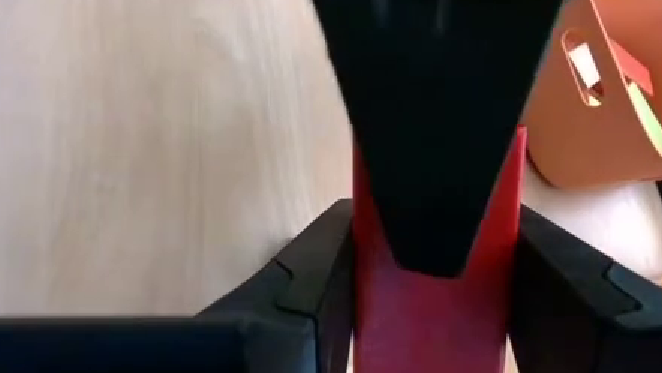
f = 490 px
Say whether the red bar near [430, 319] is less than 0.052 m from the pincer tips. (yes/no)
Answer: yes
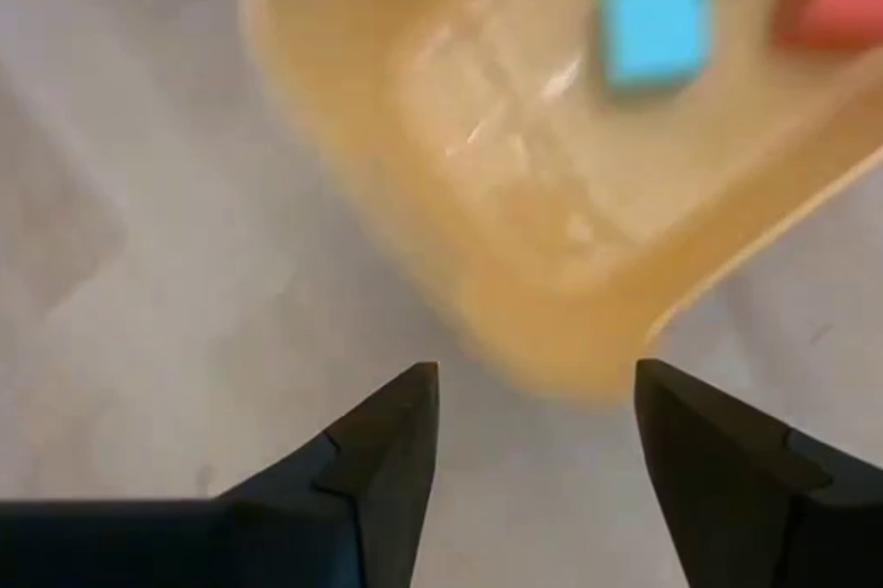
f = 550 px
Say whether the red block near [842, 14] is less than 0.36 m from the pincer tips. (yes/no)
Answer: yes
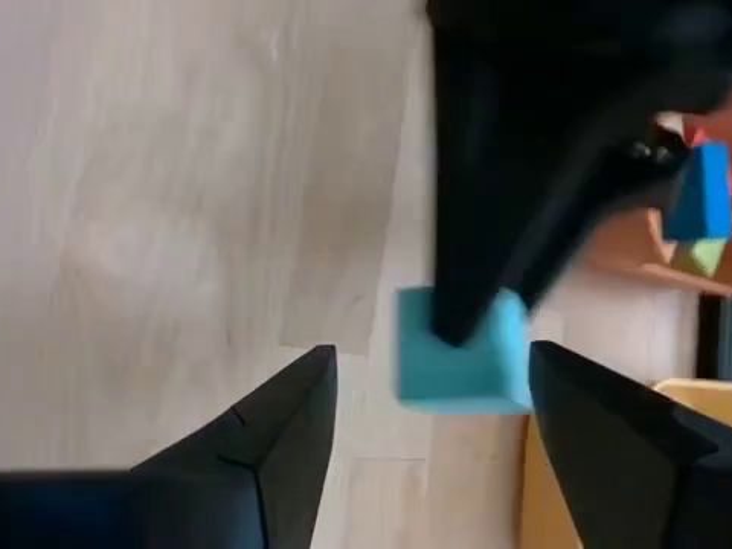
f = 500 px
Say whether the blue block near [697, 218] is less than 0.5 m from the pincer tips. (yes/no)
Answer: yes
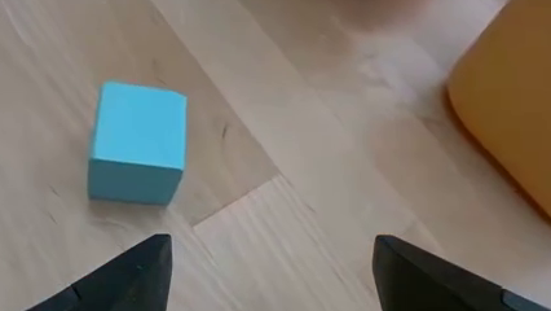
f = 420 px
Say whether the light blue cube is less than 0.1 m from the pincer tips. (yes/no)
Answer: yes
